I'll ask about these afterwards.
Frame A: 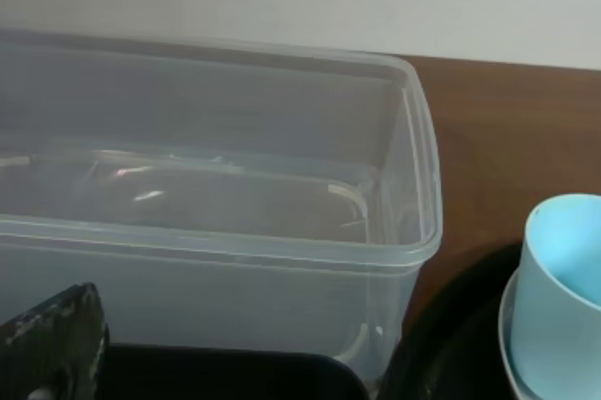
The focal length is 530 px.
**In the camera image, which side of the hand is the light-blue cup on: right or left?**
right

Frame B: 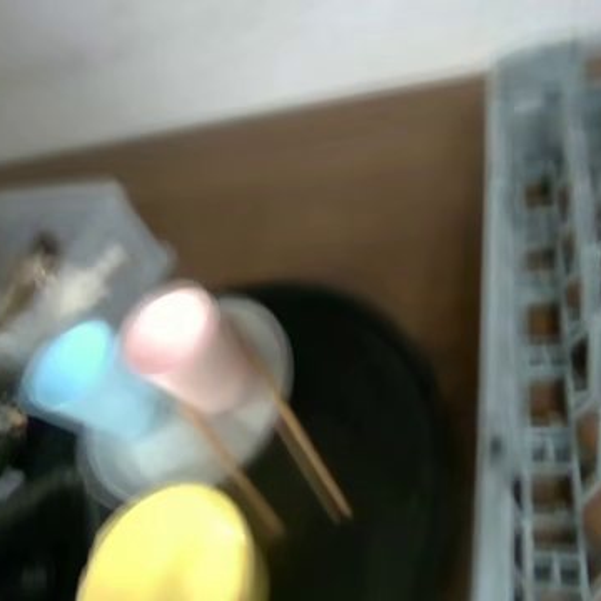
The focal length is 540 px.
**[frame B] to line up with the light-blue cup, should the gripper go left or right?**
left

